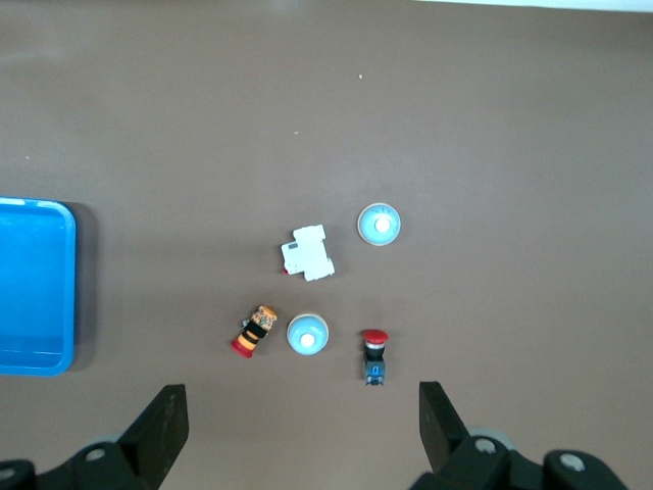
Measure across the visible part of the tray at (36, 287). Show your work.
True span ≈ 26.1 cm
Opposite edges: (38, 200), (38, 376)
Span in pixels = 376 − 200 = 176 px
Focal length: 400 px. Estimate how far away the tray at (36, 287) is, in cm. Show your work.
Depth = focal length × true span / span in pixels = 400 × 26.1 / 176 = 59.3 cm
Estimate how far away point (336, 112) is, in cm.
59.4
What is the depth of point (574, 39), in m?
0.59
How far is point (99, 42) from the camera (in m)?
0.57
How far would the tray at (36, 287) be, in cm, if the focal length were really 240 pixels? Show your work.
Depth = focal length × true span / span in pixels = 240 × 26.1 / 176 = 35.6 cm
